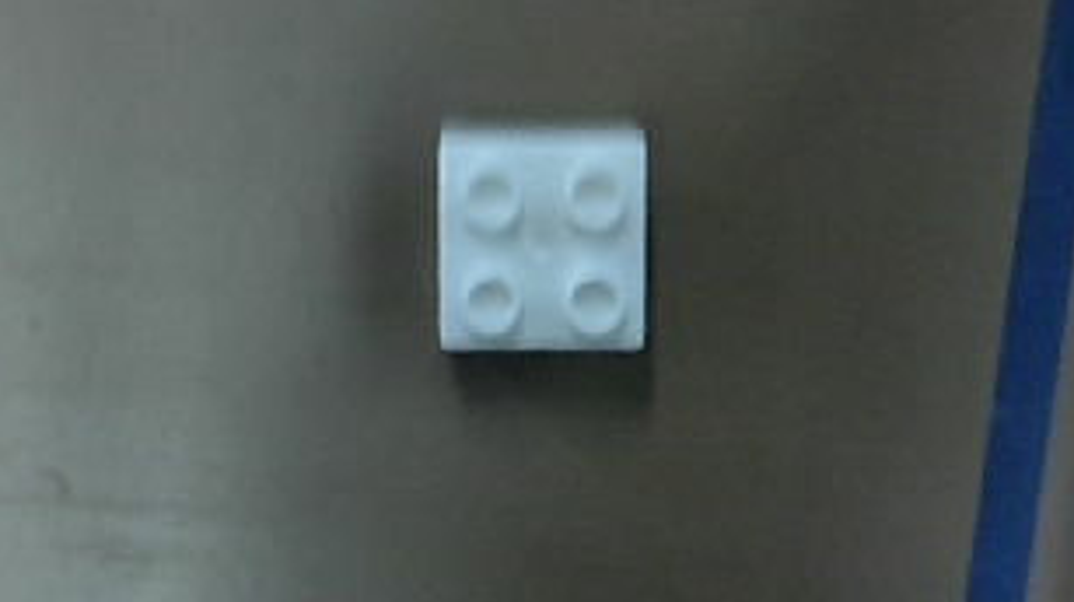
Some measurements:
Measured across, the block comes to 3.3 cm.
